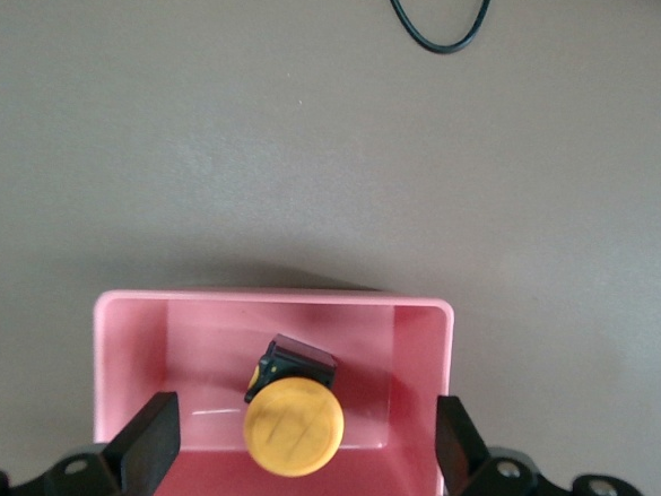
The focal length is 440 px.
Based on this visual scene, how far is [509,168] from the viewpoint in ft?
0.839

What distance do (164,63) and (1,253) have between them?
0.435ft

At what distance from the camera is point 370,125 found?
9.73 inches

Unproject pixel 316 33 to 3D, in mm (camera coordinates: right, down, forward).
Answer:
(-8, -120, 242)

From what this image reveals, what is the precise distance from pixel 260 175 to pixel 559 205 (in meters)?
0.179

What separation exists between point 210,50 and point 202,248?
10.8cm

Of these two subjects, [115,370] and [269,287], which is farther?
[269,287]

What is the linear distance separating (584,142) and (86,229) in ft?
0.955

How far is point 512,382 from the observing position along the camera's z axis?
26.2 centimetres

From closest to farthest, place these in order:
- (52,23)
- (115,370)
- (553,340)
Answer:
(115,370)
(52,23)
(553,340)

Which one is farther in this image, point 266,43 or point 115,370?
point 266,43

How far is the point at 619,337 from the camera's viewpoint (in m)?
0.267

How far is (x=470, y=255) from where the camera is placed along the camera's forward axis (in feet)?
0.840

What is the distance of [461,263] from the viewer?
25.6 cm

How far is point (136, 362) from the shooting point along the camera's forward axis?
0.202 meters

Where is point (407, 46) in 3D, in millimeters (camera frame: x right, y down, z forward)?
(44, -115, 247)

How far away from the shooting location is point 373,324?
0.822 ft

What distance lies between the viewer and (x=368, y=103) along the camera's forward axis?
0.809ft

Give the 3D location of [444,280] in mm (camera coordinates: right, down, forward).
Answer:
(67, 19, 255)

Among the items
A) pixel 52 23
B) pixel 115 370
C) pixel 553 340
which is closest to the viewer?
pixel 115 370

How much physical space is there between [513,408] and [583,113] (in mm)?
184

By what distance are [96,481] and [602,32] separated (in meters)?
0.325

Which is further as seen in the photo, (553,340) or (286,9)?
(553,340)
